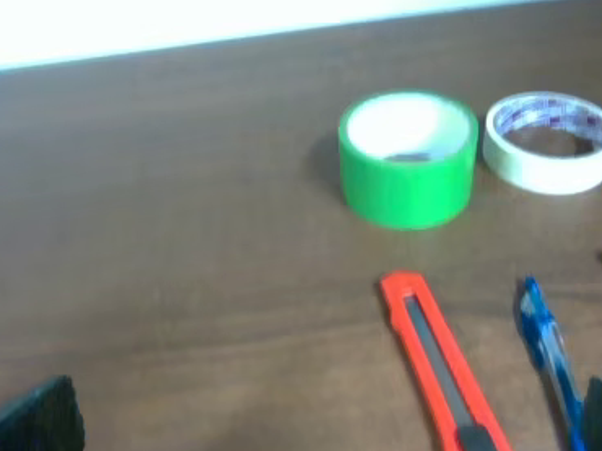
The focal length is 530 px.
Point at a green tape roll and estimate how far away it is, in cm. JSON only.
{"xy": [407, 129], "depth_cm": 38.4}
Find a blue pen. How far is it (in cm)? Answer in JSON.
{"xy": [540, 328], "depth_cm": 26.8}
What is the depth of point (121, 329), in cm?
29.4
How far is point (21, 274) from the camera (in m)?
0.332
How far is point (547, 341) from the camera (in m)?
0.263
